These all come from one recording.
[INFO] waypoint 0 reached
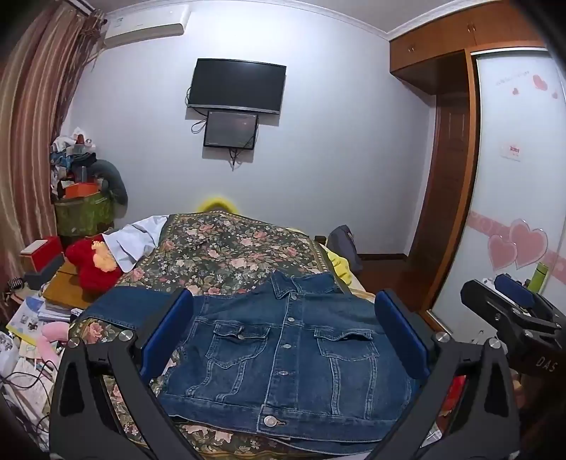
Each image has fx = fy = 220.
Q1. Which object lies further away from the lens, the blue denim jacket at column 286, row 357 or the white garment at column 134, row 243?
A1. white garment

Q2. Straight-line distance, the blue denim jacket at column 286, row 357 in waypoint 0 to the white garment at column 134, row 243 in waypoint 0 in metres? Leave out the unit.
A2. 0.75

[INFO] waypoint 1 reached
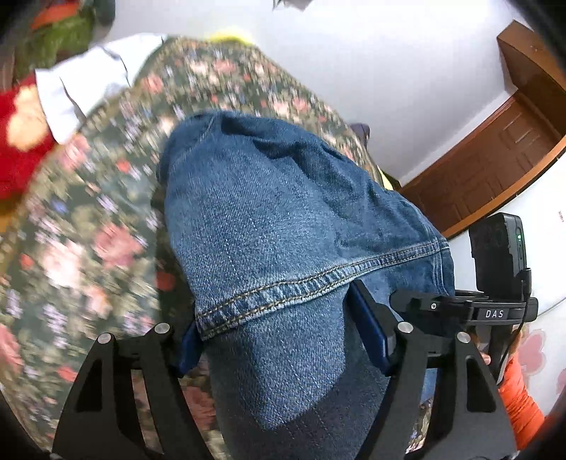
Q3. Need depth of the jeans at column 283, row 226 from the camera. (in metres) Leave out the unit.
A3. 0.12

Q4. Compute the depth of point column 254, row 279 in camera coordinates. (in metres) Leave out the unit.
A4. 0.10

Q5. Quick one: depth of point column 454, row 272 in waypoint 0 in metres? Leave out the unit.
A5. 1.10

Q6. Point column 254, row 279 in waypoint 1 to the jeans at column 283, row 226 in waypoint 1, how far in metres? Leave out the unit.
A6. 0.04

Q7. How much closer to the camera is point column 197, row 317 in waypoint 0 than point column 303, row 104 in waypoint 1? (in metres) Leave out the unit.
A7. 0.10

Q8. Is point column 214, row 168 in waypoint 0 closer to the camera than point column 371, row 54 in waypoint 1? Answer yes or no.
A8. No.

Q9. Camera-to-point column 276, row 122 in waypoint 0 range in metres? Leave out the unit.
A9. 1.62

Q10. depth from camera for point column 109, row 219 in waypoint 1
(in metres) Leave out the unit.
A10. 0.21

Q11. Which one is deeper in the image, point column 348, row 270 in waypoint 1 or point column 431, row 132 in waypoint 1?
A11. point column 431, row 132 in waypoint 1

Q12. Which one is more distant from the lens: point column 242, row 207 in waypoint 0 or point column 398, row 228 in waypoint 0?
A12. point column 398, row 228 in waypoint 0

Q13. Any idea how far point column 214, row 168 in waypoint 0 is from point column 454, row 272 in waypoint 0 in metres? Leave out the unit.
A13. 1.94

